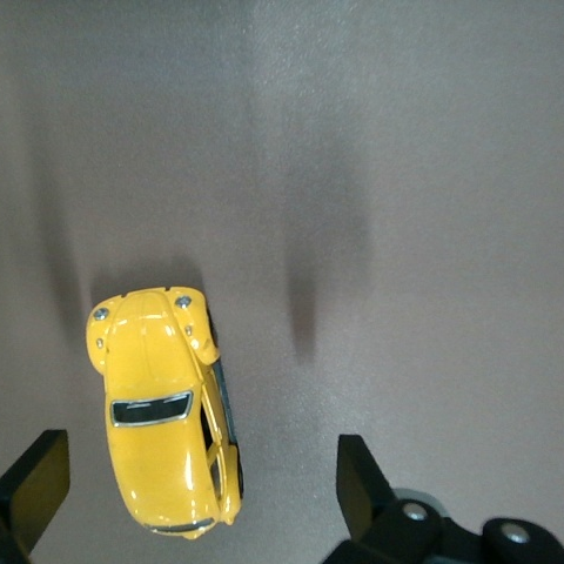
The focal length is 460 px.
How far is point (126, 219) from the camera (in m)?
0.177
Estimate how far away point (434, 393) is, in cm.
18.5
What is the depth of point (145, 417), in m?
0.161
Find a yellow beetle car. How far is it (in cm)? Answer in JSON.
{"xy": [152, 346], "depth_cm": 16.3}
